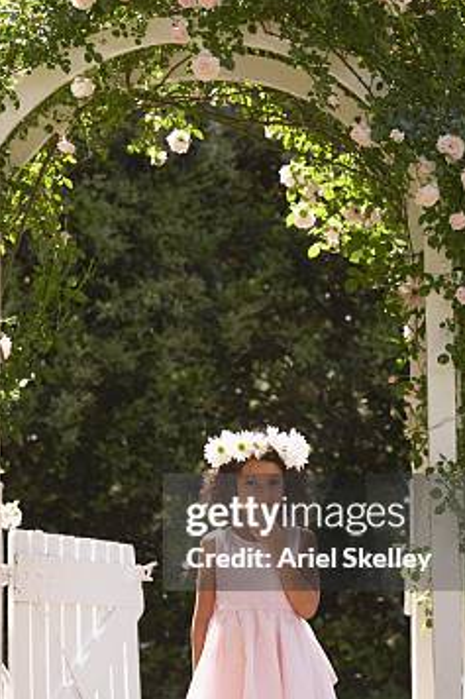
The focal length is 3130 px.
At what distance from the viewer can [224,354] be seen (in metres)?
19.2

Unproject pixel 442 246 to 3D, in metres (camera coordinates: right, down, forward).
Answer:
(0.69, -0.34, 10.26)

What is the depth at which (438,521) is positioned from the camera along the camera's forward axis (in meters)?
10.4

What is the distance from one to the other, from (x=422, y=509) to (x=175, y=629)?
8523 mm

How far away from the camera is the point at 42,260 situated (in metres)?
11.8

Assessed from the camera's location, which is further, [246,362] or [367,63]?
[246,362]

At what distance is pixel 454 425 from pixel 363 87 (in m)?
1.17

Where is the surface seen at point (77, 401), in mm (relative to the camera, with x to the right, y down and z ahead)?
(-910, 305, 18376)

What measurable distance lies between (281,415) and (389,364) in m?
0.77

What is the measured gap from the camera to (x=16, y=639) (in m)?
11.8

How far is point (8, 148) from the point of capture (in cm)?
1128

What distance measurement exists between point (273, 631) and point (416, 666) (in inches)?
105

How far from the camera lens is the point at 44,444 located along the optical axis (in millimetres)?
18893

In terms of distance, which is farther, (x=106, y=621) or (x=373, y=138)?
(x=106, y=621)

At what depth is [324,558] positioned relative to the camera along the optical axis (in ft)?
67.7

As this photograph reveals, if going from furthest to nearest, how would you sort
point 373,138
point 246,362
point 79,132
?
1. point 246,362
2. point 79,132
3. point 373,138

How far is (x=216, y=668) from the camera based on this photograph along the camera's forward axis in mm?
8926

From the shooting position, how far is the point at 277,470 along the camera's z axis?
8991 mm

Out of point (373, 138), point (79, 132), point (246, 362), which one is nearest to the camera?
point (373, 138)

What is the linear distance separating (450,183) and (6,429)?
1.92m

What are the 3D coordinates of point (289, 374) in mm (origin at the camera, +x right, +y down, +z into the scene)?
(353, 152, 19431)

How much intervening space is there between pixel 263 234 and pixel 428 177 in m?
9.39
